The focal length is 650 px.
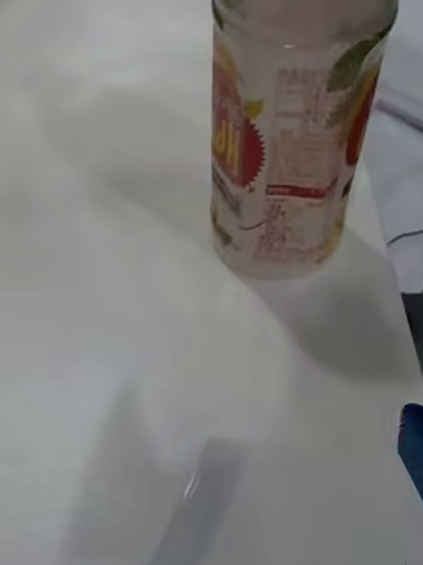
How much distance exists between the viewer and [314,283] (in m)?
0.337

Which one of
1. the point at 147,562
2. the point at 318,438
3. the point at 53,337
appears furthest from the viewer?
the point at 53,337

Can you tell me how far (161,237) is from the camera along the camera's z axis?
35.4 cm

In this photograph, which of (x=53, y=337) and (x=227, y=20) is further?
(x=53, y=337)

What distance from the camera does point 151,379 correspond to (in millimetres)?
307

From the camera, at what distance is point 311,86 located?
23.4 centimetres

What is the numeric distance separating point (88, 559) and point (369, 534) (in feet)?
0.371

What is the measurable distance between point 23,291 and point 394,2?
0.722 feet

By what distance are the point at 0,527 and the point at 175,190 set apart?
0.199 m

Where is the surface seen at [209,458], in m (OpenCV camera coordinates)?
(-0.001, 0.076, 0.287)

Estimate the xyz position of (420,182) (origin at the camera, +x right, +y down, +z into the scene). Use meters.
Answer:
(0.470, -0.227, 1.490)

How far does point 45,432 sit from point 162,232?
125 millimetres

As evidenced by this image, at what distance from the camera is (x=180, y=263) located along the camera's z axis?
34.5 cm

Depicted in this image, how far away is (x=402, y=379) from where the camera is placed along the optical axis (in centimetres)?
30.8

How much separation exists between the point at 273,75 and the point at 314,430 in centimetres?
15.5

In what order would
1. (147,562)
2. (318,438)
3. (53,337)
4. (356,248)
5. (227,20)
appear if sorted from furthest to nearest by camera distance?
1. (356,248)
2. (53,337)
3. (318,438)
4. (147,562)
5. (227,20)

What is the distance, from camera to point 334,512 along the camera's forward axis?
27.5 centimetres

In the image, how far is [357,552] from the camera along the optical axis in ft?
0.875

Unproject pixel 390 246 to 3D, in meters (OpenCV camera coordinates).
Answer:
(0.373, -0.076, 1.385)

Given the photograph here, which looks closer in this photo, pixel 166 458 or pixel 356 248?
pixel 166 458

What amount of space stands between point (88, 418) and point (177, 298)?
0.076 metres

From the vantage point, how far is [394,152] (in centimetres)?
154.8

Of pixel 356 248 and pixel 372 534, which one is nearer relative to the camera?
pixel 372 534
